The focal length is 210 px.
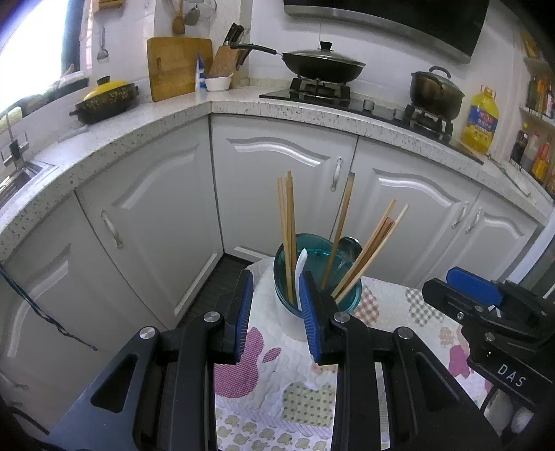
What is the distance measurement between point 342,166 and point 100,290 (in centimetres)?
70.6

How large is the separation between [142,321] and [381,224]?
26.41 inches

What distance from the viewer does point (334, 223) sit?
70.7cm

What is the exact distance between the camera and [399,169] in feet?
1.679

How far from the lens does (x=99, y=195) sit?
1.032 feet

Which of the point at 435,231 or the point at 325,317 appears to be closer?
the point at 325,317

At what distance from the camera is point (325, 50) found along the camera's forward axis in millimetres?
589

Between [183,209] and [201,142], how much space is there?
0.712ft

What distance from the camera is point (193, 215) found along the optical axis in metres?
0.699

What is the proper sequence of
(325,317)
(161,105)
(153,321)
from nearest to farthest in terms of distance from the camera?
(325,317) → (161,105) → (153,321)

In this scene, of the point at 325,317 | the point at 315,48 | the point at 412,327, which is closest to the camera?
the point at 325,317

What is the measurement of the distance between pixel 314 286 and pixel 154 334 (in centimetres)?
7.7

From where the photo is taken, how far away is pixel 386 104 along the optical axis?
822 millimetres

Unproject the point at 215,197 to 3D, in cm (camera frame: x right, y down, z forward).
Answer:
(-23.3, -11.5, 82.4)

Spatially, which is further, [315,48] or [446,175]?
[315,48]

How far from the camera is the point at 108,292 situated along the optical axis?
37.6cm

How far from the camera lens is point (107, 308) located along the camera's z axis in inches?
14.65

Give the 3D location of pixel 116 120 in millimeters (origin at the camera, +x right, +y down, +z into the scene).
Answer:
(-475, -320, 450)

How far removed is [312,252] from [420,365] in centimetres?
26.6

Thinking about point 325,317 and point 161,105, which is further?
point 161,105

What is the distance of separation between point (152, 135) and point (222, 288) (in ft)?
2.394

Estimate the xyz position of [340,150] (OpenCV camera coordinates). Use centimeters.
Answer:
(18.2, -21.0, 54.1)

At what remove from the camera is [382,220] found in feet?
0.811
